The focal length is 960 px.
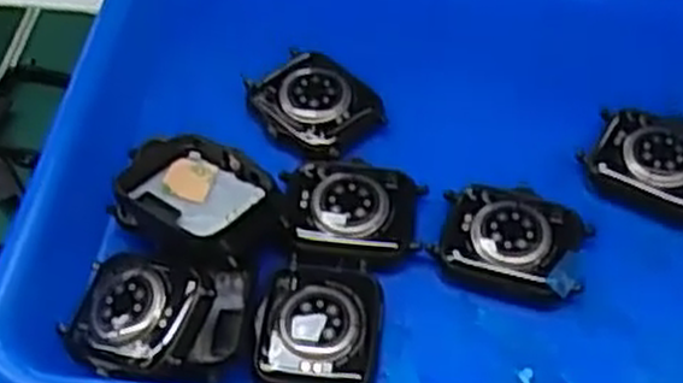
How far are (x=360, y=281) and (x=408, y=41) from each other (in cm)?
11.2

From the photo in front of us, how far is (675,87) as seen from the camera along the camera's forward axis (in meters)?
0.353

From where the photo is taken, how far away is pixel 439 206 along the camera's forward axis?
0.317 metres

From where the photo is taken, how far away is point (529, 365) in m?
0.288

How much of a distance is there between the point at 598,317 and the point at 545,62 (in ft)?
0.355

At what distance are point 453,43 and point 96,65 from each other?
0.435 ft

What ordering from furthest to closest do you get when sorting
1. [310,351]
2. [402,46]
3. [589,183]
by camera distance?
[402,46], [589,183], [310,351]

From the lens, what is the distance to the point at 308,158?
325 millimetres

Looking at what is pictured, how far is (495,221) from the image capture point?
0.302 m

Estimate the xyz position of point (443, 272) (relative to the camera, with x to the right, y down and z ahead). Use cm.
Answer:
(3.2, 2.6, 30.2)

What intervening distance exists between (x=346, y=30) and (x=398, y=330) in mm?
130

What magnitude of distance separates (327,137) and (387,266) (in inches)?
2.10

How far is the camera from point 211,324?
0.936 ft

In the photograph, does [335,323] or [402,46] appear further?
[402,46]

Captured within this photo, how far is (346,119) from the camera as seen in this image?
330 millimetres

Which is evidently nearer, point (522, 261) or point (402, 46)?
point (522, 261)

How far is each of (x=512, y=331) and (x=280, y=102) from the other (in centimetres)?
11.2

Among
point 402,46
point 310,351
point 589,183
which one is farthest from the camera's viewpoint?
point 402,46

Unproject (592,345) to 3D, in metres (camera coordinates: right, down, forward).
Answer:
(0.076, 0.047, 0.291)

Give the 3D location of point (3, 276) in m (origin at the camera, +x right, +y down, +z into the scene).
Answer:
(-0.098, 0.025, 0.278)

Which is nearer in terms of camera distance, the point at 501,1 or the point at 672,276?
the point at 672,276

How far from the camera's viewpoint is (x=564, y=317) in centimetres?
29.6

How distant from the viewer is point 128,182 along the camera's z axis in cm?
29.4
